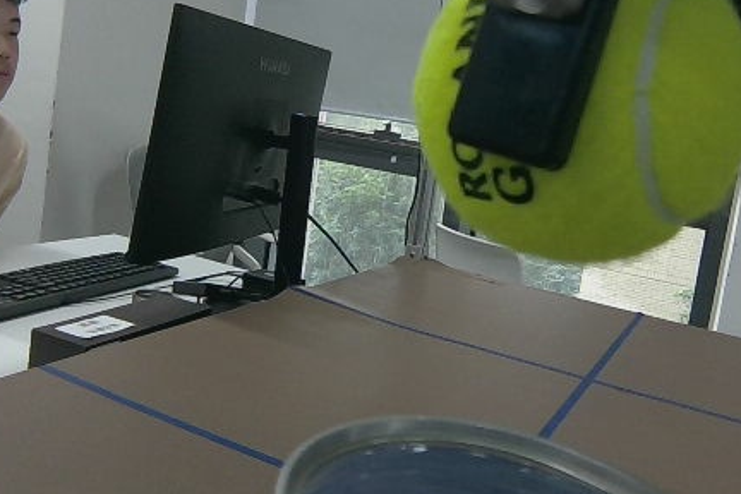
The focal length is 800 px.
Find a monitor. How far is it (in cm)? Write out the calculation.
Pixel: (228, 162)
Edge pixels: (217, 246), (258, 29)
Size in the image = √((258 − 217)² + (246 − 29)²) = 221 px
Actual size ≈ 31.3 cm
Distance = focal length × actual size ÷ size in the image = 800 × 31.3 ÷ 221 = 113.3 cm
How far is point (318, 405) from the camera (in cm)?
69.3
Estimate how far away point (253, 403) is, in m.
0.68
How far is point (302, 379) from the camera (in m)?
0.75
